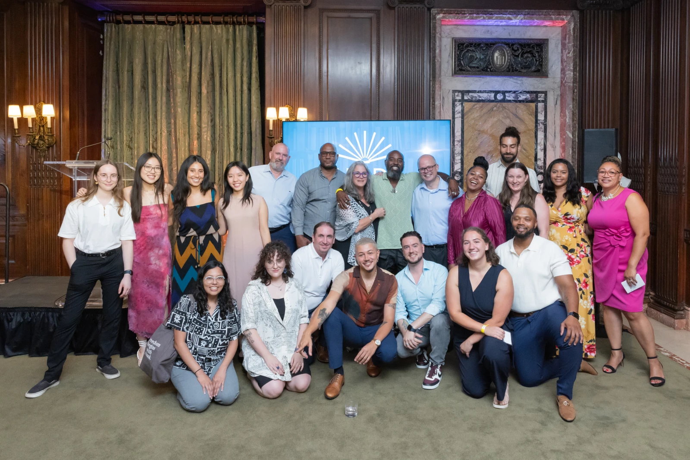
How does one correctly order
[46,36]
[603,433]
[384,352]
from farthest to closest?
1. [46,36]
2. [384,352]
3. [603,433]

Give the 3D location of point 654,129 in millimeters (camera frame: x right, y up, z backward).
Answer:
(3038, 991, -4961)

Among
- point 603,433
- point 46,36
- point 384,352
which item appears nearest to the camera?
point 603,433

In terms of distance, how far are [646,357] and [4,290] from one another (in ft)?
16.8

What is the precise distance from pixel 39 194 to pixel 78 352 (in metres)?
3.16

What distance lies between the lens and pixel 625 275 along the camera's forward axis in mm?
3219

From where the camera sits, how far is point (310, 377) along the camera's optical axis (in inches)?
120

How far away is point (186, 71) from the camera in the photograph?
6770mm

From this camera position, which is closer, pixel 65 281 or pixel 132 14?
pixel 65 281

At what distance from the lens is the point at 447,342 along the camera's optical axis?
320cm

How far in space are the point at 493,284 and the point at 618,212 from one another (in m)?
1.07

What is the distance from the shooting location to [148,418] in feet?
8.68

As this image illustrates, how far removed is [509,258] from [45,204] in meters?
5.45

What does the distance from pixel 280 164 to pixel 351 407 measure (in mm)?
2078

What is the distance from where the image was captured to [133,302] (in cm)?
334

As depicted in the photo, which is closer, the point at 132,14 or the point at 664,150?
the point at 664,150

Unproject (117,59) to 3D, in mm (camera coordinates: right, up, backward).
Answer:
(-3035, 2279, -6742)

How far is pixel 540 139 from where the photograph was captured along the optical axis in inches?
231

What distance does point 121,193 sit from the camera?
3.12 m

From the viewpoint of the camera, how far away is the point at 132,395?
9.69ft

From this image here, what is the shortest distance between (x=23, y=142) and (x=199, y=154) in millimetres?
2033

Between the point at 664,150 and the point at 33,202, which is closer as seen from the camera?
the point at 664,150

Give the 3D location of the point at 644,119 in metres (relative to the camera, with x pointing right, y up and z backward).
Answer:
(3.03, 1.12, -5.12)
